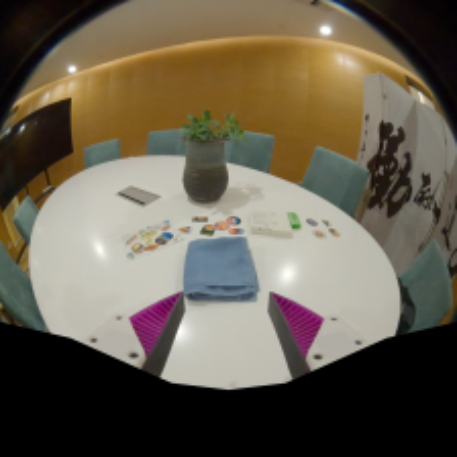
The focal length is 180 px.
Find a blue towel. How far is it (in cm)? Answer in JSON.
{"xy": [219, 268], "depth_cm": 46.1}
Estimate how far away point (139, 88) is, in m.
2.18
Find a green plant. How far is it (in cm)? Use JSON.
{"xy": [205, 129], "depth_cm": 57.8}
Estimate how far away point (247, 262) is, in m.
0.47
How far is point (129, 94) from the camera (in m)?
2.18
